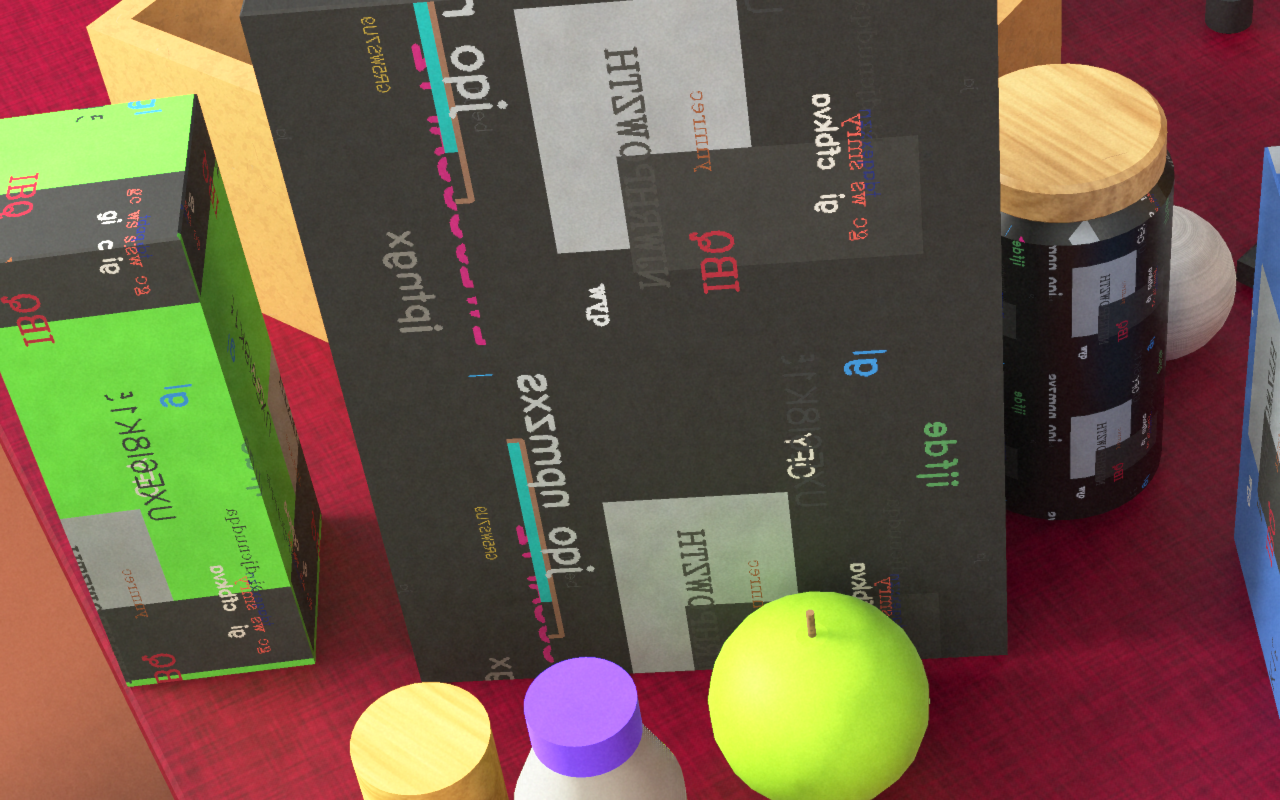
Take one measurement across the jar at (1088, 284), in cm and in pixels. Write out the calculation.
Physical size ≈ 15.5 cm
Endpoints: (1085, 65), (1092, 515)
Size in the image = √((1092 − 1085)² + (515 − 65)²) = 450 px
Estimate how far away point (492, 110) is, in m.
0.653
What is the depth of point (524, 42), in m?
0.638
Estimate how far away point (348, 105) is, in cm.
65.4
